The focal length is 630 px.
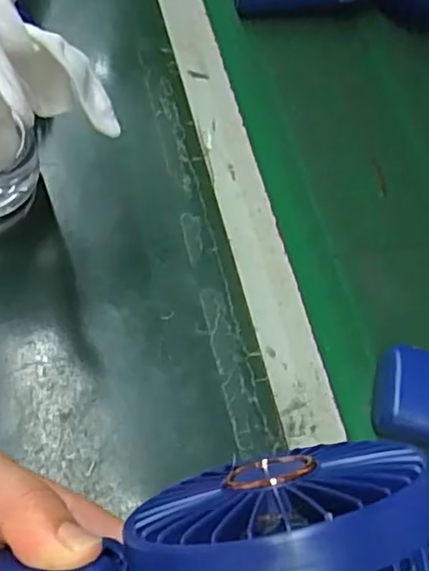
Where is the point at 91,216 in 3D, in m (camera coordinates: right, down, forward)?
(-0.067, -0.038, 0.343)

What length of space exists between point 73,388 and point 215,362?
2.76 inches

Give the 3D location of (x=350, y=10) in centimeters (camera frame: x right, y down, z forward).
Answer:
(9.3, -18.9, 45.6)

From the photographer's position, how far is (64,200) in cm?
35.0

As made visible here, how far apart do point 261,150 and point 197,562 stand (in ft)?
1.443

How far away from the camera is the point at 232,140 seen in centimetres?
38.4

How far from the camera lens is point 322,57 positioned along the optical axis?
1.558 ft

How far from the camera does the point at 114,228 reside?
339 mm

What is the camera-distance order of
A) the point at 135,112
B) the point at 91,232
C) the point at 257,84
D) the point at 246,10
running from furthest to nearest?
the point at 257,84 > the point at 246,10 > the point at 135,112 > the point at 91,232

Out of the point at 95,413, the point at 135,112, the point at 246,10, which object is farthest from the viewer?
the point at 246,10

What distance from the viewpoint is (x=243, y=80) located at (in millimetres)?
494

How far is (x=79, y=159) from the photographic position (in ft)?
1.189

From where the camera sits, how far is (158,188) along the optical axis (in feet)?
1.155

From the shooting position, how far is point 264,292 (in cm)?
34.5

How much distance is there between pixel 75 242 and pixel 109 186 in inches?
1.65

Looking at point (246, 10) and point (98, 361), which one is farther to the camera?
point (246, 10)

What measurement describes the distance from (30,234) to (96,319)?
6.4 centimetres

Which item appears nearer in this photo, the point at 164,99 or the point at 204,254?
the point at 204,254

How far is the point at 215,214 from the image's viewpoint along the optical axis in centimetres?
35.6

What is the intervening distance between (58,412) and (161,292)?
80 mm

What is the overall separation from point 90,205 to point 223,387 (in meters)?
0.125

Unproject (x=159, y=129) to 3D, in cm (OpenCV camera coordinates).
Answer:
(-3.3, -9.1, 37.4)

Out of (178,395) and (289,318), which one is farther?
(289,318)
